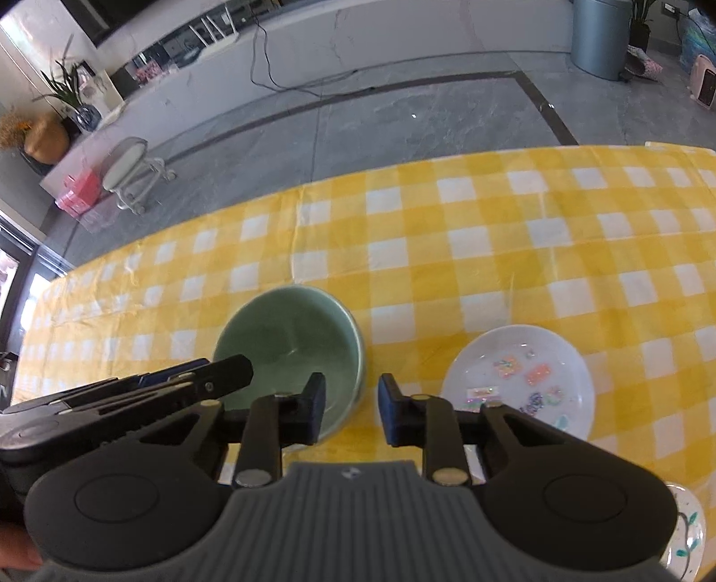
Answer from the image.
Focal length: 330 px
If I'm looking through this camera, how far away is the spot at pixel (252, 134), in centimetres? 115.2cm
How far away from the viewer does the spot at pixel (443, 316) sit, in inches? 8.8in
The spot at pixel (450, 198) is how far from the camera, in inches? 10.4in
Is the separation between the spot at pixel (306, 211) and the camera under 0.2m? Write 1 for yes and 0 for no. 0
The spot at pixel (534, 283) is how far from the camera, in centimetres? 21.3cm
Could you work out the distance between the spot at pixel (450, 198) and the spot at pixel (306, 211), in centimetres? 13.0cm
